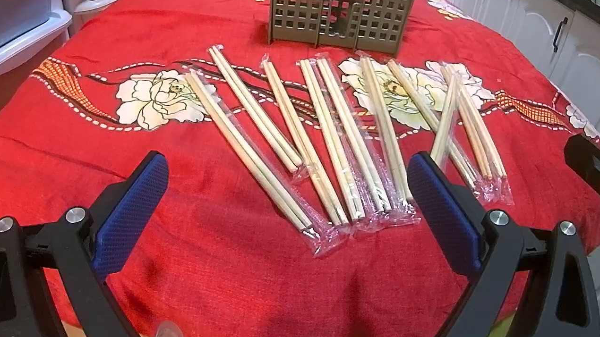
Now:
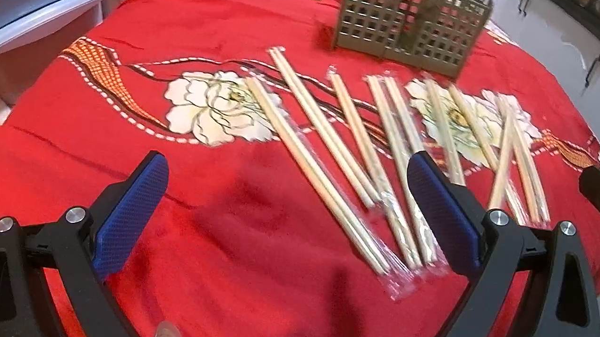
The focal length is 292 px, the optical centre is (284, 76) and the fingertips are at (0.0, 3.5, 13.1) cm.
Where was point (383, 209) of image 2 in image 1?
[307, 172]
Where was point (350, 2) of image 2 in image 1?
out of view
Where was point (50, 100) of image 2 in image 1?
[23, 112]
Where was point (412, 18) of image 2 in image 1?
[346, 4]
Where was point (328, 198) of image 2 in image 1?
[251, 165]
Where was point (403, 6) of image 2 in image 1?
out of view
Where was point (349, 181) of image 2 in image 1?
[273, 149]
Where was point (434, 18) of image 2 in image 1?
out of view
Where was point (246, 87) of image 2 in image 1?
[185, 81]
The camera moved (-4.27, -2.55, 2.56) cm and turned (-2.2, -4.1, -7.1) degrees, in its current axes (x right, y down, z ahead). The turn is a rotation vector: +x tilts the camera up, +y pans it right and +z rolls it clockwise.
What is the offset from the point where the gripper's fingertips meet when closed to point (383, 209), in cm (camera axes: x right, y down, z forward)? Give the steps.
Match in image 1: (307, 172)
Lens distortion: too large to triangulate
Estimated depth ≈ 16.7 cm
Right of the camera ≈ 6.4 cm
Down from the camera ≈ 8.7 cm
From the fingertips = (right, down, depth) - fingertips = (6.4, 8.7, 16.7) - (0.0, 3.5, 13.1) = (6.4, 5.2, 3.6) cm
Would the fingertips close on that exact spot? no
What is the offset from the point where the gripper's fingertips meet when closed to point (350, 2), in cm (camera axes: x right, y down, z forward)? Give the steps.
Match in image 1: out of view, so can't triangulate
Estimated depth ≈ 30.7 cm
Right of the camera ≈ 7.1 cm
Down from the camera ≈ -8.1 cm
From the fingertips = (right, down, depth) - fingertips = (7.1, -8.1, 30.7) - (0.0, 3.5, 13.1) = (7.1, -11.6, 17.6) cm
Would the fingertips close on that exact spot? no
